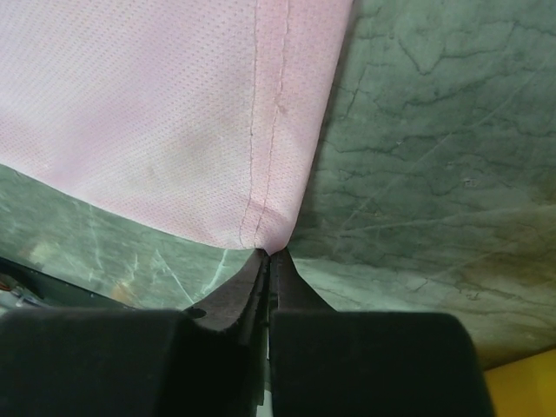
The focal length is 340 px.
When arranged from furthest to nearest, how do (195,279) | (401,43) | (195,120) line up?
(195,279) → (195,120) → (401,43)

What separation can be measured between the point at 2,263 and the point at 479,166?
0.476m

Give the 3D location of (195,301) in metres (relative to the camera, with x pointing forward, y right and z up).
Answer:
(0.248, -0.065, -0.069)

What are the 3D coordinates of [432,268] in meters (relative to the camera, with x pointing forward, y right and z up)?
(0.125, 0.054, -0.023)

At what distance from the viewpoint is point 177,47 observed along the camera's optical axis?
0.289 ft

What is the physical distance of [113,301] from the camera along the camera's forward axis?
13.46 inches

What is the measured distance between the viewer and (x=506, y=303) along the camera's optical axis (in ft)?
0.410

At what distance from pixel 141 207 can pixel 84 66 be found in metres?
0.064

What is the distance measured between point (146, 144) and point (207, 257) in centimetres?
8.1

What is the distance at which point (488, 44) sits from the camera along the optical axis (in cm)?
6.6

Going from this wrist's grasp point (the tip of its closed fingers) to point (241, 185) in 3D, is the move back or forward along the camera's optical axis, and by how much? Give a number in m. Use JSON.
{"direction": "back", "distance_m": 0.032}

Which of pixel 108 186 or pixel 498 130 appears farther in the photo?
pixel 108 186

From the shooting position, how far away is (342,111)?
0.088 m

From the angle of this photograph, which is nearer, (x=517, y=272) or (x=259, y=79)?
(x=259, y=79)

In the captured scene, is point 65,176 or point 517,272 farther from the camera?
point 65,176

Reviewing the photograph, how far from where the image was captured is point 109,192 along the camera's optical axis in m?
0.151

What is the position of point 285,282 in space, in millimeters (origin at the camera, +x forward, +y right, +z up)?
(97, 0, -21)

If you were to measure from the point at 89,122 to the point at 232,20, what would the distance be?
7.5cm

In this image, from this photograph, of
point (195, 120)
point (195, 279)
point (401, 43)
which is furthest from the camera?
point (195, 279)

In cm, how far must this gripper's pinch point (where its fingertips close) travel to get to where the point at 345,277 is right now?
3.4

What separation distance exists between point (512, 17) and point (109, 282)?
319 mm

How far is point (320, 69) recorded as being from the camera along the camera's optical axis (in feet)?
0.263

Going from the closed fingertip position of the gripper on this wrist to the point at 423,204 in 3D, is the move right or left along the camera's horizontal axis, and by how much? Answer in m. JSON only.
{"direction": "right", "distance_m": 0.047}

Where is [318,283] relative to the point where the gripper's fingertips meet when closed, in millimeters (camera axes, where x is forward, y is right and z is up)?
(14, 21, -18)

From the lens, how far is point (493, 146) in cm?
8.1

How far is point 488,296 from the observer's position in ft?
0.413

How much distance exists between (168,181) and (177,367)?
105 millimetres
